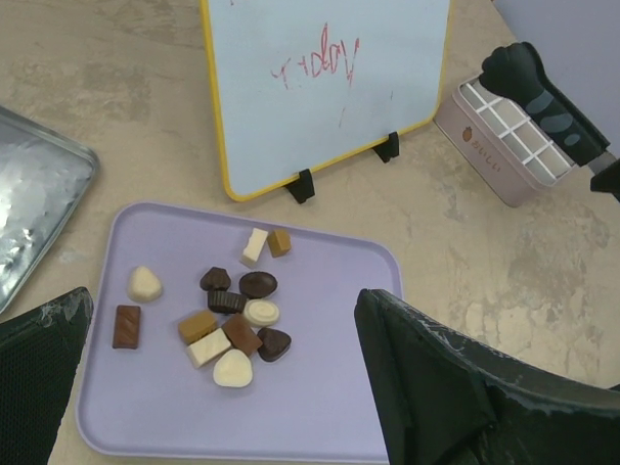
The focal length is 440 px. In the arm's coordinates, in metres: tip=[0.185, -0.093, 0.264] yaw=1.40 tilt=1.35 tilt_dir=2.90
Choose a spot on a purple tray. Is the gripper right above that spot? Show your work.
Purple tray: pixel (158, 411)
Spot straight below the gripper: (157, 397)
Gap right in the picture ≈ 0.002 m
Gap up in the picture ≈ -0.011 m
Picture right, in the arm's axes = (cos(yaw), sin(yaw)) = (cos(1.40), sin(1.40)) = (0.170, 0.985)
Picture up, in the arm's axes = (-sin(yaw), cos(yaw)) = (-0.985, 0.170)
Move = gap right · picture right + gap up · picture up = 0.002 · (0.170, 0.985) + (-0.011) · (-0.985, 0.170) = (0.011, 0.000) m
Target = tip + move = (0.185, -0.093) + (0.011, 0.000) = (0.196, -0.093) m
Distance to move = √(0.011² + 0.000²) = 0.011 m
Lined up (within 0.02 m)? 0.011 < 0.02, so yes
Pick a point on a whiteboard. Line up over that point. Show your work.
Whiteboard: pixel (326, 41)
Spot straight below the gripper: (157, 397)
Gap right in the picture ≈ 0.117 m
Gap up in the picture ≈ 0.315 m
Picture right, in the arm's axes = (cos(yaw), sin(yaw)) = (cos(1.40), sin(1.40)) = (0.170, 0.985)
Picture up, in the arm's axes = (-sin(yaw), cos(yaw)) = (-0.985, 0.170)
Move = gap right · picture right + gap up · picture up = 0.117 · (0.170, 0.985) + 0.315 · (-0.985, 0.170) = (-0.290, 0.169) m
Target = tip + move = (0.185, -0.093) + (-0.290, 0.169) = (-0.105, 0.076) m
Distance to move = √((-0.290)² + 0.169²) = 0.336 m
Already lined up (within 0.02 m)? 0.336 ≥ 0.02, so no
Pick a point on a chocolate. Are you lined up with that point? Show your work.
Chocolate: pixel (257, 285)
Spot straight below the gripper: (157, 397)
Gap right in the picture ≈ 0.080 m
Gap up in the picture ≈ 0.099 m
Picture right, in the arm's axes = (cos(yaw), sin(yaw)) = (cos(1.40), sin(1.40)) = (0.170, 0.985)
Picture up, in the arm's axes = (-sin(yaw), cos(yaw)) = (-0.985, 0.170)
Move = gap right · picture right + gap up · picture up = 0.080 · (0.170, 0.985) + 0.099 · (-0.985, 0.170) = (-0.084, 0.096) m
Target = tip + move = (0.185, -0.093) + (-0.084, 0.096) = (0.101, 0.003) m
Distance to move = √((-0.084)² + 0.096²) = 0.128 m
Lined up (within 0.02 m)? 0.128 ≥ 0.02, so no
